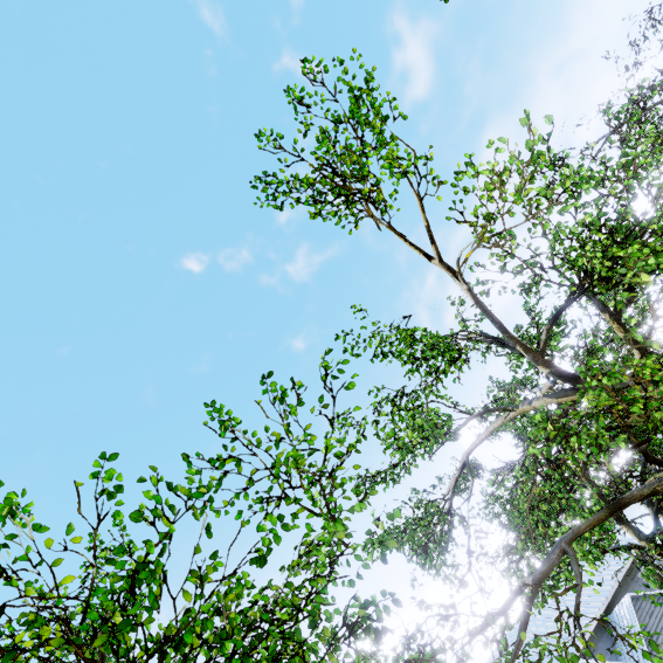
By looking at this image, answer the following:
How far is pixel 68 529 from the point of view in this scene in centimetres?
399

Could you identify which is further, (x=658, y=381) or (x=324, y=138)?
(x=324, y=138)

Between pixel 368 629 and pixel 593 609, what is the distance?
2886cm

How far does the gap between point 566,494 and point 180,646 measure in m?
9.25

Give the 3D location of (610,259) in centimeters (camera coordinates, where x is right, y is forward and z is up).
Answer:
(648, 861, 170)

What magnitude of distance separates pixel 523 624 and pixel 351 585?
3499 mm

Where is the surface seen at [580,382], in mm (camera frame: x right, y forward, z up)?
(5791, 8619, -1172)

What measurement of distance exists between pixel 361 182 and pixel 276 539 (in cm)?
738

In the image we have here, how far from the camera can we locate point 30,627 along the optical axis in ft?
12.4

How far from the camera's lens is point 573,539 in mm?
7138

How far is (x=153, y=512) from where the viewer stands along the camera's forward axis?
399 centimetres

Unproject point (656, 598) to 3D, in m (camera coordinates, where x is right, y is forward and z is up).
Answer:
(18.77, 21.31, -15.31)

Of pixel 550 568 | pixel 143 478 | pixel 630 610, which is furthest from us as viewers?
pixel 630 610

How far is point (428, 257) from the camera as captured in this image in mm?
8949

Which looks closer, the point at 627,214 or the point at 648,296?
the point at 627,214

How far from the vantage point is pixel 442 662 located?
370 centimetres

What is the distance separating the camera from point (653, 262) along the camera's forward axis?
4.34 metres

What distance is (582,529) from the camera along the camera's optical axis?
7.18m

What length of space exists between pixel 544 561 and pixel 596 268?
573cm

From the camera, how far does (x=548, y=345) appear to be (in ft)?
48.2

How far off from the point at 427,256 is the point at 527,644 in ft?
27.6

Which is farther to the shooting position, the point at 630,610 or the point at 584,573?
the point at 584,573

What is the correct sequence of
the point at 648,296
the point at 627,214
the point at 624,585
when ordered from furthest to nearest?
the point at 624,585, the point at 648,296, the point at 627,214
